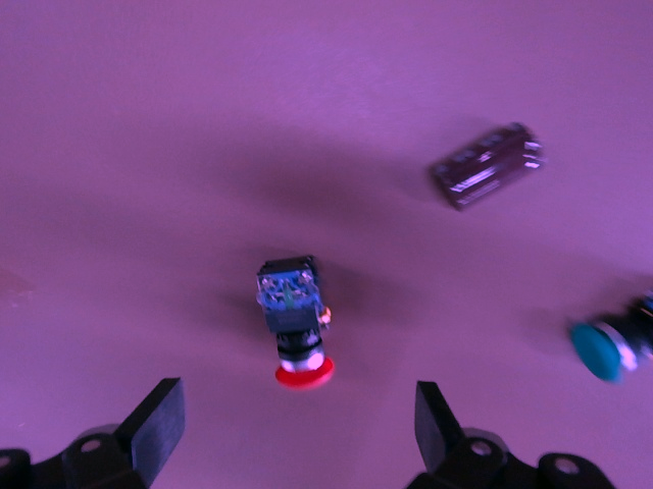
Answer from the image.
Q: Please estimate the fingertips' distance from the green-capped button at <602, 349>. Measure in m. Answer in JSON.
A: {"answer_m": 0.197}
